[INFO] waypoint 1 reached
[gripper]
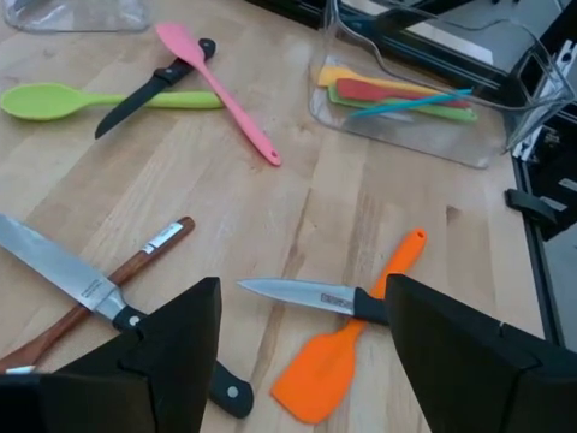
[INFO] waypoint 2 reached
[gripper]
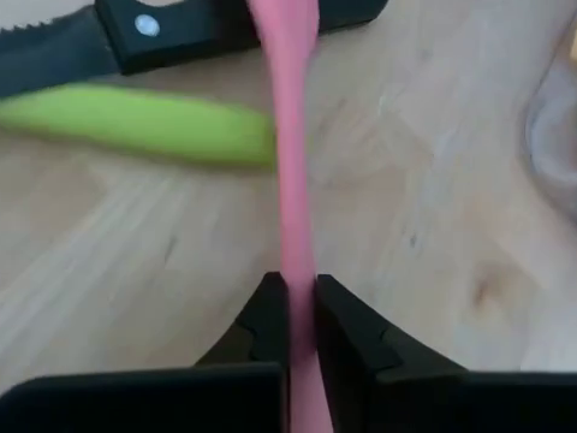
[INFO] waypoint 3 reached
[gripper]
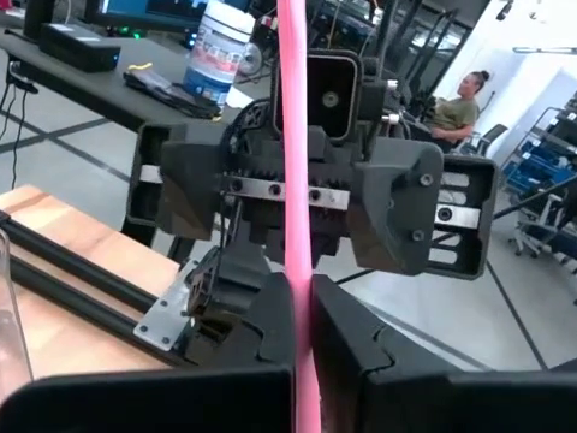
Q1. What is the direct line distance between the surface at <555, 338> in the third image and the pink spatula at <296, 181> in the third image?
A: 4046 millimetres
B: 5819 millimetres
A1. A

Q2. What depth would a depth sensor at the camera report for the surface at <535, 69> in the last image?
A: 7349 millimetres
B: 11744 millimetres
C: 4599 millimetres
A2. C

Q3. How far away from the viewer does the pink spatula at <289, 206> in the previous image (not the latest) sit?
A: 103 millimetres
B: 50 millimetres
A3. A

